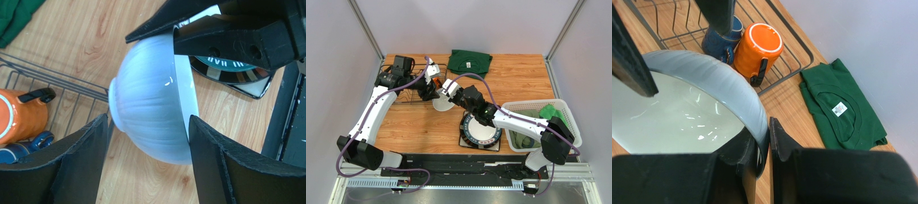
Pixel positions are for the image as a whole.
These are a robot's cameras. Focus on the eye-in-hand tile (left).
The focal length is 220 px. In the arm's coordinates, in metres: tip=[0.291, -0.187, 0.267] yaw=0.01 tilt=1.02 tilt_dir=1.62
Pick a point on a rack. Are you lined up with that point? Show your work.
Rack: pixel (48, 75)
Going straight down, the gripper lands at: (148, 121)
Offset right in the picture ≈ -0.211 m
Offset up in the picture ≈ 0.093 m
Picture right, in the arm's axes = (cos(yaw), sin(yaw)) = (cos(0.01), sin(0.01)) = (1.000, 0.010)
Picture up, in the arm's axes = (-sin(yaw), cos(yaw)) = (-0.010, 1.000)
Move = offset right × picture right + offset up × picture up = -0.211 × (1.000, 0.010) + 0.093 × (-0.010, 1.000) = (-0.212, 0.091) m
New position = tip + move = (0.291, -0.187) + (-0.212, 0.091) = (0.079, -0.096) m
Length of the move = √((-0.212)² + 0.091²) = 0.231 m
Lined up (within 0.02 m)? 0.231 ≥ 0.02, so no
